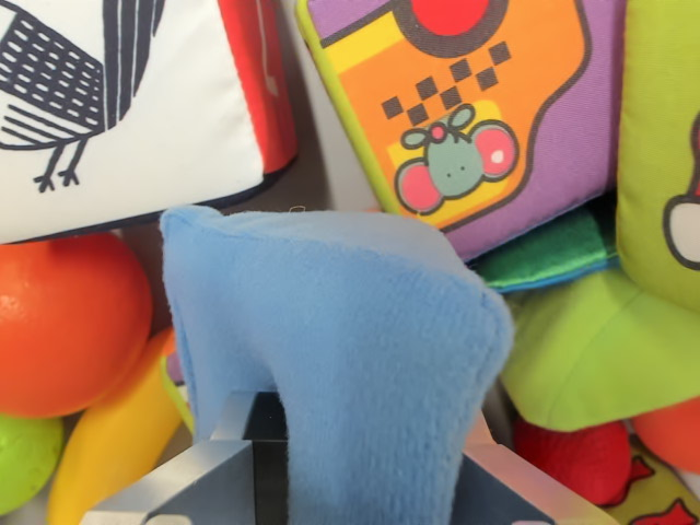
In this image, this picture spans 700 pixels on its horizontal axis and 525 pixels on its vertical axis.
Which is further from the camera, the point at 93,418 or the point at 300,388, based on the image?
the point at 93,418

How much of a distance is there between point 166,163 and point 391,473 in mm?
96

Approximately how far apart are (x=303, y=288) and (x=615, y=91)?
90 millimetres

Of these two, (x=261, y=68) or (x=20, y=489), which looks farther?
(x=20, y=489)

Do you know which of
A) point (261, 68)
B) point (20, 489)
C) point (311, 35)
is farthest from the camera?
point (20, 489)

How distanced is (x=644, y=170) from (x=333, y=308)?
0.248 feet

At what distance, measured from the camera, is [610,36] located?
0.419 feet

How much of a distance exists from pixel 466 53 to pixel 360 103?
27 millimetres

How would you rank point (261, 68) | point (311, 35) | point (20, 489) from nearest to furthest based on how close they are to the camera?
point (311, 35)
point (261, 68)
point (20, 489)

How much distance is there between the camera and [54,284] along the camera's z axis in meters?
0.172

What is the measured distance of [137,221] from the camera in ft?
0.490

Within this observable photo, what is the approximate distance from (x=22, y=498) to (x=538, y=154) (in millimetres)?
224

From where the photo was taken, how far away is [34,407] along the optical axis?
7.21 inches

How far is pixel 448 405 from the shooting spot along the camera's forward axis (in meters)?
0.083

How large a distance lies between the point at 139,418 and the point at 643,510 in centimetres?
19.9

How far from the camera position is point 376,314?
0.289 feet

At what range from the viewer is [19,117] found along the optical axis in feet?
0.451

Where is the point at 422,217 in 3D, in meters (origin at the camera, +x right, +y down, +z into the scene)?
(0.017, -0.012, 0.142)

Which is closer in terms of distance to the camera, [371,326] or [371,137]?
[371,326]

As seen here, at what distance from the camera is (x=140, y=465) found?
0.738 ft

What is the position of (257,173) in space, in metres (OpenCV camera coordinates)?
(-0.026, -0.024, 0.143)

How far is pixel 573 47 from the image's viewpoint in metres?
0.129

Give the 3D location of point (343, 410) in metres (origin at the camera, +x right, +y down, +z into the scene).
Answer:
(-0.002, 0.024, 0.091)
